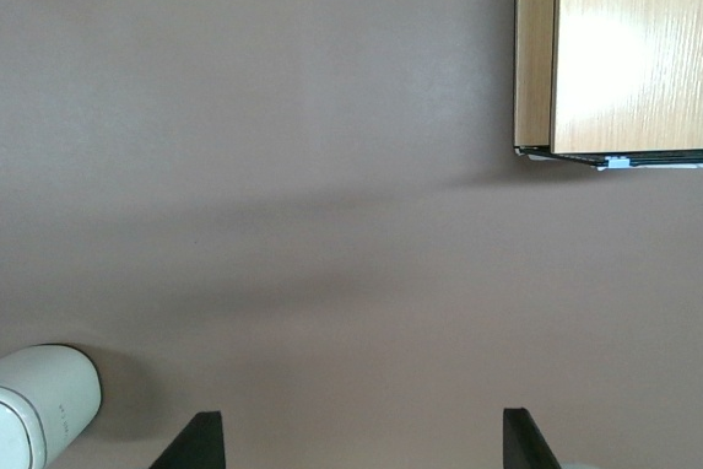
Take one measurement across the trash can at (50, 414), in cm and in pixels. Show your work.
True size ≈ 14.8 cm
Endpoints: (50, 345), (50, 462)
Size in the image = 462 - 345 = 117 px
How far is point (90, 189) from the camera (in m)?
0.591
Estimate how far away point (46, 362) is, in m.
0.587
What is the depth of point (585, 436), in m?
0.673
